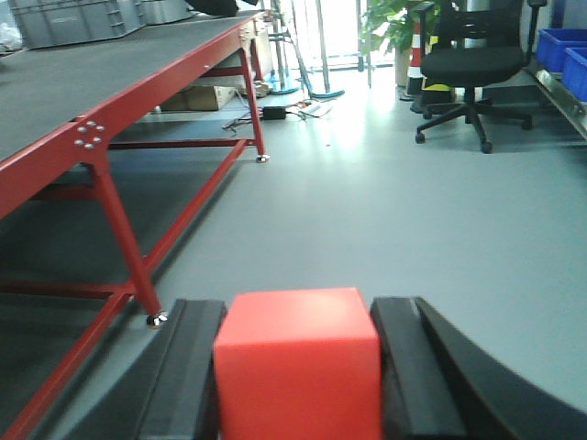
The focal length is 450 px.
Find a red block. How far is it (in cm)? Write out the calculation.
Position in the image: (298, 366)
Edge pixels: (215, 366), (380, 363)
Size in the image = √((380 - 215)² + (366 - 363)²) = 165 px
Real size ≈ 3.3 cm
Depth = focal length × real size / size in the image = 450 × 3.3 / 165 = 9.0 cm
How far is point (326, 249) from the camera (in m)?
1.829
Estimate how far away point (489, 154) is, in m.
2.348
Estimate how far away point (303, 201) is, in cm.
219.5
